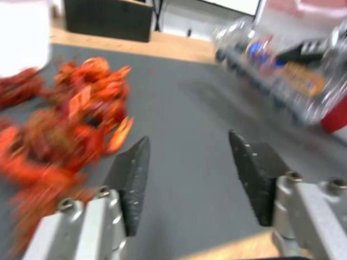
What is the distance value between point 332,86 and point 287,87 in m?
0.054

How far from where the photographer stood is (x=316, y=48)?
0.815 feet

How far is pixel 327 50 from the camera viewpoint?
0.239m

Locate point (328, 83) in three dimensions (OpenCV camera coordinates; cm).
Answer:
(21.3, -4.8, 24.5)

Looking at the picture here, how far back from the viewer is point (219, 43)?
1.049ft

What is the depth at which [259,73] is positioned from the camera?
0.931 feet

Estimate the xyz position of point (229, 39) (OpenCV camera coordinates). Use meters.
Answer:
(0.099, -0.120, 0.319)

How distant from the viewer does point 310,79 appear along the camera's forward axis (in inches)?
10.01

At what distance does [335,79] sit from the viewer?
0.797 feet

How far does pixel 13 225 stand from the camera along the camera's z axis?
0.424 ft

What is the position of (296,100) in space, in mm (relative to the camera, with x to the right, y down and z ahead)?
(172, -31, 251)

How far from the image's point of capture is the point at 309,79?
25.5 cm

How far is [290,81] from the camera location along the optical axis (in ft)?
0.863
